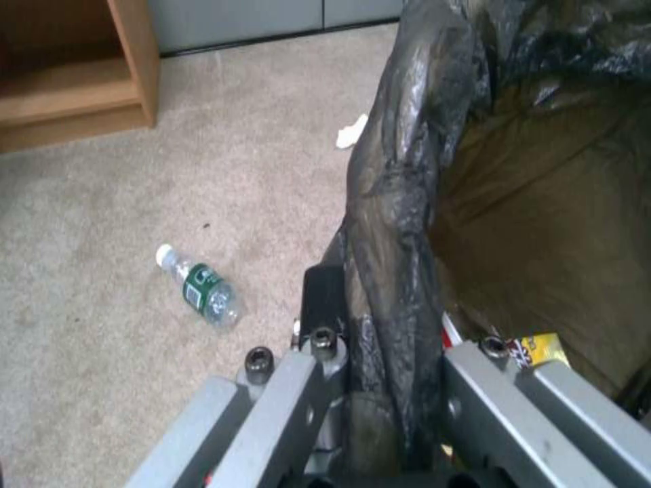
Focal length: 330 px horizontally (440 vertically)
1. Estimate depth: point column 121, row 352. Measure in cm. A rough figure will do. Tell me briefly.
Around 60 cm.
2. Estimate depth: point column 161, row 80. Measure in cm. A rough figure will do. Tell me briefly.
Around 109 cm.
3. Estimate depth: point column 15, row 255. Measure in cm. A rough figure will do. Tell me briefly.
Around 70 cm.
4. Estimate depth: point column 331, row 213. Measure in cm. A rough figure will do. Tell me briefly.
Around 76 cm.
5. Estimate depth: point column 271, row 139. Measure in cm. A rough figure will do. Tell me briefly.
Around 91 cm.
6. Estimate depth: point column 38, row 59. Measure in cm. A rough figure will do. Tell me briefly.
Around 100 cm.
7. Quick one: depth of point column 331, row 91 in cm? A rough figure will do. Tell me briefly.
Its depth is about 105 cm.
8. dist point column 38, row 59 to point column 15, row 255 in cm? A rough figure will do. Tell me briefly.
I'd say 57 cm.
